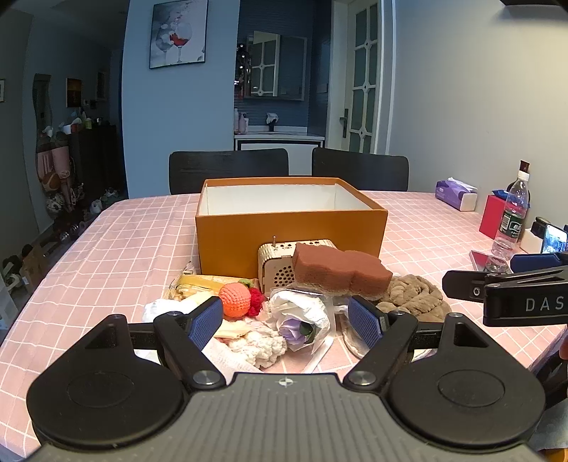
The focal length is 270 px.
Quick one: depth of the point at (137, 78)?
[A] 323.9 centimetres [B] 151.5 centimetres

B

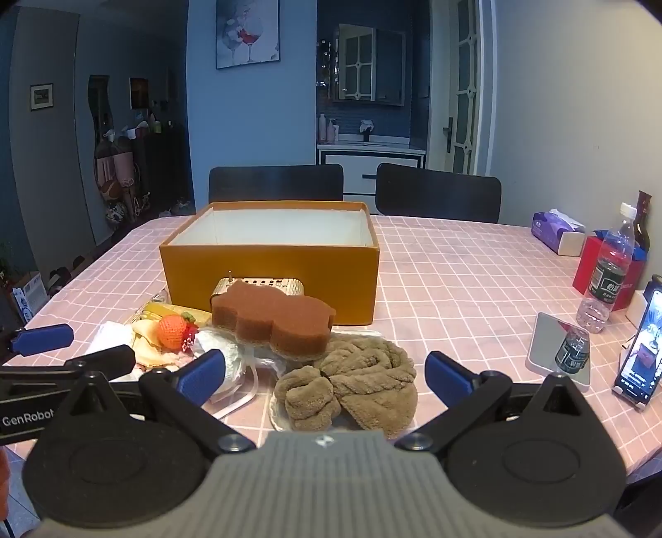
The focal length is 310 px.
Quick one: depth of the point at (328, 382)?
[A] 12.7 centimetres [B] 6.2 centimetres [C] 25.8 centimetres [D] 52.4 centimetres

C

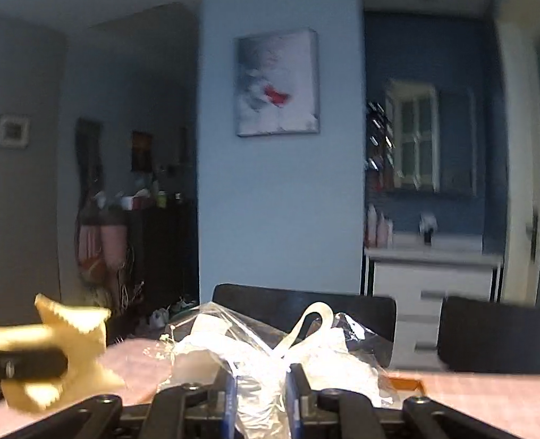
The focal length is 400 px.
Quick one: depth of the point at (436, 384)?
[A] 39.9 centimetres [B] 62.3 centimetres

B

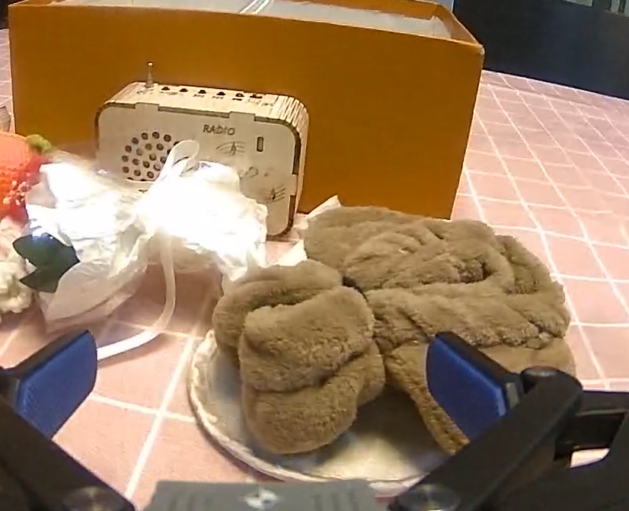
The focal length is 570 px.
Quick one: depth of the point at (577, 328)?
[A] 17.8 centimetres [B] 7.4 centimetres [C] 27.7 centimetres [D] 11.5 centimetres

C

